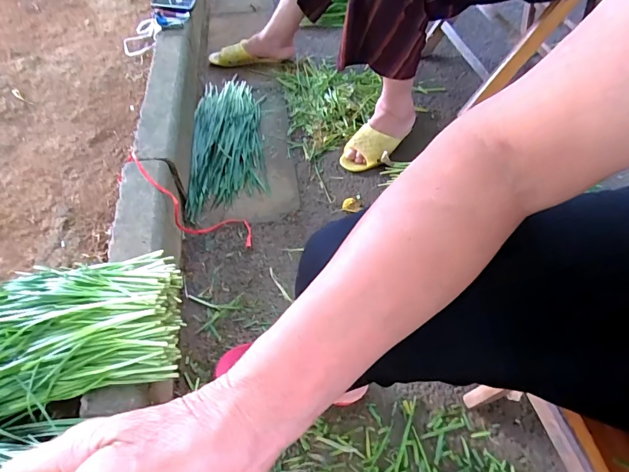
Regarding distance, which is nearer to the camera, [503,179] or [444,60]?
[503,179]

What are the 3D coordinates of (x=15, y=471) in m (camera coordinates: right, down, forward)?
(-0.138, 0.108, 0.189)

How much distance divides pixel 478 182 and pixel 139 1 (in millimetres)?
1448

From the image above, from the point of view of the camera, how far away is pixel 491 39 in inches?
49.54

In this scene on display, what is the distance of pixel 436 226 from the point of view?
23.7 centimetres

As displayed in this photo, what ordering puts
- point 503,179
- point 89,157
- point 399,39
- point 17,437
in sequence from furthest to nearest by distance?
point 89,157
point 399,39
point 17,437
point 503,179

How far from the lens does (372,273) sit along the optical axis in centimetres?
22.7

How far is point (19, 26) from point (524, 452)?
1626 mm

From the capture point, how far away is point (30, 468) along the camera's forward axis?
0.614 feet

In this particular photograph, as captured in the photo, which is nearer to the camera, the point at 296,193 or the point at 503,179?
the point at 503,179

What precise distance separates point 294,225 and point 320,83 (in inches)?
18.82

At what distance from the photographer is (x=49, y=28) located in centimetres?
118.5

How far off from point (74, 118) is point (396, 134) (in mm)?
785

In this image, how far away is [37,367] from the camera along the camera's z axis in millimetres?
539

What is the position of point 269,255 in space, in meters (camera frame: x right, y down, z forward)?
(-0.095, 0.042, 0.868)

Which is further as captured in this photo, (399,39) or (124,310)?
(399,39)

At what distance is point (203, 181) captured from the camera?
0.97m

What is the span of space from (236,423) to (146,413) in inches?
1.64

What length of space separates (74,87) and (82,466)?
1.13 metres

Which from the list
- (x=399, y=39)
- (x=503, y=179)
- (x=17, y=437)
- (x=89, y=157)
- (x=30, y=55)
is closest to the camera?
(x=503, y=179)

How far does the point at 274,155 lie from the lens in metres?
1.05

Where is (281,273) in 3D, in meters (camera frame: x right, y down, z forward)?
(-0.067, 0.076, 0.844)

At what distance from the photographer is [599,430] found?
1.225ft
